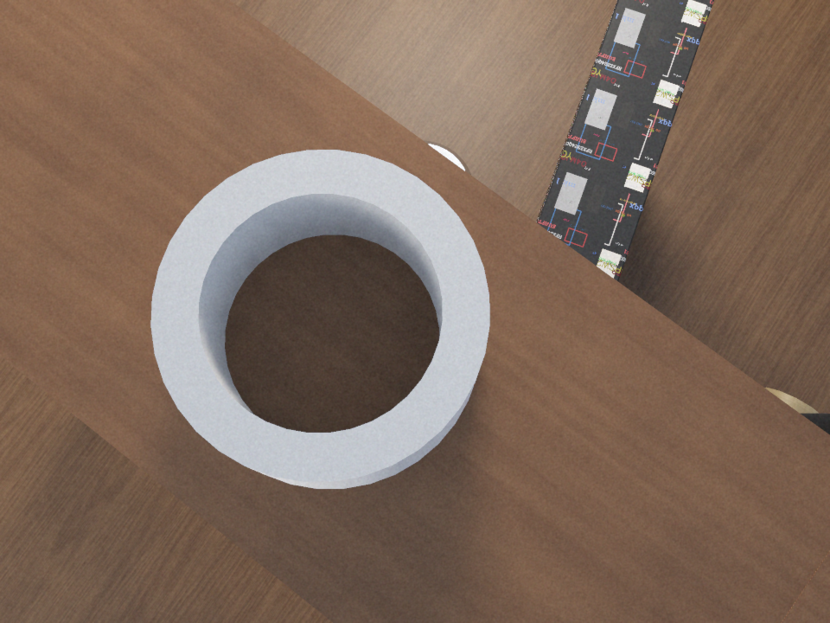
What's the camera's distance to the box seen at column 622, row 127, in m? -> Looks like 0.628 meters.
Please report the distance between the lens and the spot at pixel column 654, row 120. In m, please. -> Depth: 0.629 meters.
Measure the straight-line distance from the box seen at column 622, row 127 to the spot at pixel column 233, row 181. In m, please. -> ~0.334 meters
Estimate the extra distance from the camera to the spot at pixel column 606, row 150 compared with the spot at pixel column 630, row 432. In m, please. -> About 0.242 meters further away.
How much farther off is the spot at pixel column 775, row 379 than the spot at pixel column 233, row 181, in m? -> The spot at pixel column 775, row 379 is farther by 0.538 meters.
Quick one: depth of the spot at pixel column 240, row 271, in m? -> 0.383 meters from the camera.
